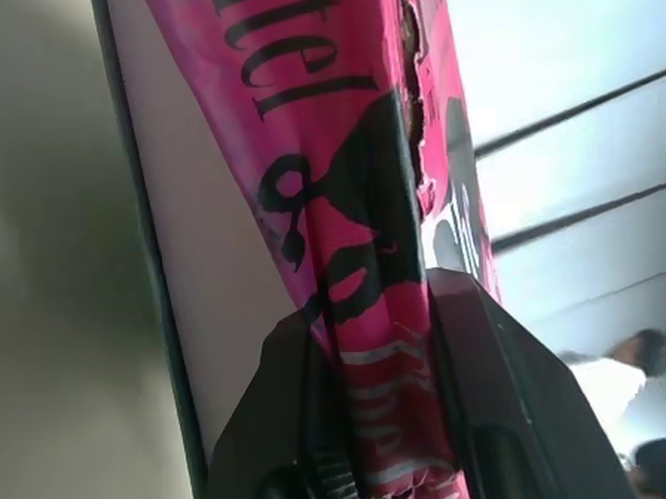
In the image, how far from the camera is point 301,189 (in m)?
0.070

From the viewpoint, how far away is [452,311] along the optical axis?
7.8 centimetres

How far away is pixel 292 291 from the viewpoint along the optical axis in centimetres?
7.5

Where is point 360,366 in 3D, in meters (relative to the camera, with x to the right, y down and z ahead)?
(0.004, 0.015, 0.075)

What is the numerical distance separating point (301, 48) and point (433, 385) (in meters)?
0.046

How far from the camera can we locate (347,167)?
6.9 centimetres

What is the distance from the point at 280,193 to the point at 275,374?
0.024 meters

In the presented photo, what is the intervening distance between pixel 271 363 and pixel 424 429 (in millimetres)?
23

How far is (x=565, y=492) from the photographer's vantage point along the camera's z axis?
0.064m

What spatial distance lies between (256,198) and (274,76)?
1.4 centimetres

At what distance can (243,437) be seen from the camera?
7.0cm

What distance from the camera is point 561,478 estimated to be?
2.54 inches

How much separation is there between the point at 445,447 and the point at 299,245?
36mm

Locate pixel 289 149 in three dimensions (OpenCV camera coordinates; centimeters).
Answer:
(-0.5, -1.2, 7.0)

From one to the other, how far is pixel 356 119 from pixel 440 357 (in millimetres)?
31

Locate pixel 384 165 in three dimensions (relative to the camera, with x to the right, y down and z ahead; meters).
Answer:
(0.006, -0.010, 0.069)

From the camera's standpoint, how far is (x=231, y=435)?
7.0 centimetres

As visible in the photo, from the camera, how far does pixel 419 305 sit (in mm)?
74
